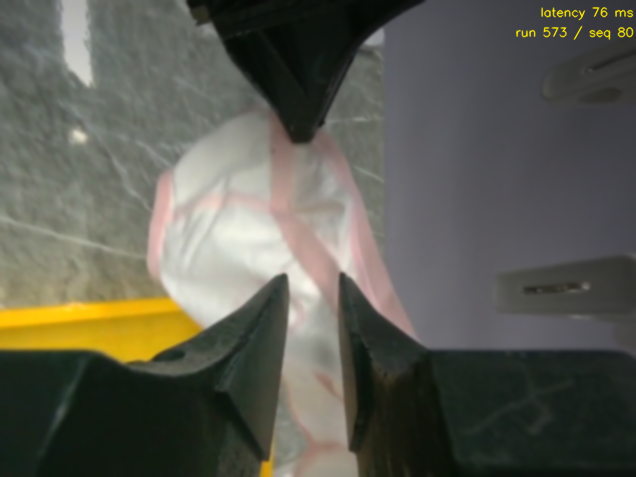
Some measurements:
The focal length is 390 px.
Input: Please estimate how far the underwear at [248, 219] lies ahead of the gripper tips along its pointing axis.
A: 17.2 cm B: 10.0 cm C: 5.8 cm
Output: C
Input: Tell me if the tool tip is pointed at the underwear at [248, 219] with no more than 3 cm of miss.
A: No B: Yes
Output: A
